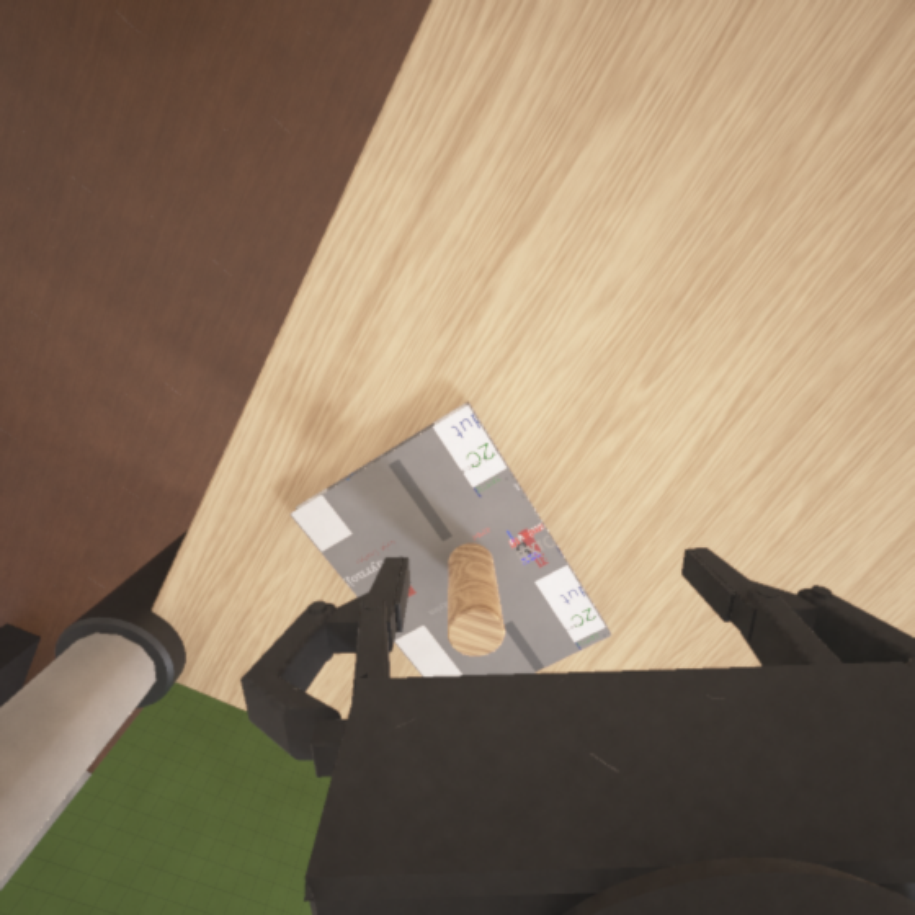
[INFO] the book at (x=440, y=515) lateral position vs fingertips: 4.1 cm to the left.
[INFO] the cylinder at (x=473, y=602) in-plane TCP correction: 2.1 cm to the left, then 7.3 cm down.
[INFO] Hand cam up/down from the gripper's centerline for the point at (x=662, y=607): Down.
